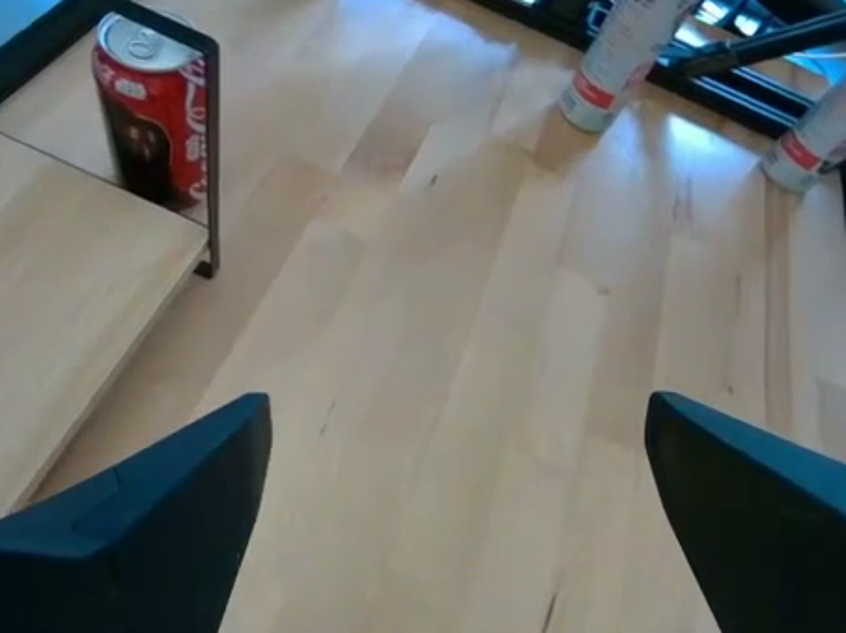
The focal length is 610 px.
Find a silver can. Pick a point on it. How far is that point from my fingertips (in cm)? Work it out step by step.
Where the fingertips would meet: at (451, 418), depth ~ 11.0 cm
Silver can: at (591, 107), depth ~ 56.2 cm
Forward = object depth - fingertip depth = 56.2 - 11.0 = 45.2 cm
Right of the fingertips ~ 17.2 cm
Down from the fingertips ~ -21.1 cm
Total distance = sqrt(forward**2 + right**2 + down**2) = sqrt(45.2**2 + 17.2**2 + (-21.1)**2) = 52.8 cm
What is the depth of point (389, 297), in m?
0.435
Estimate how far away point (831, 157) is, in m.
0.573
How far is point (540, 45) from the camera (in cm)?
64.0
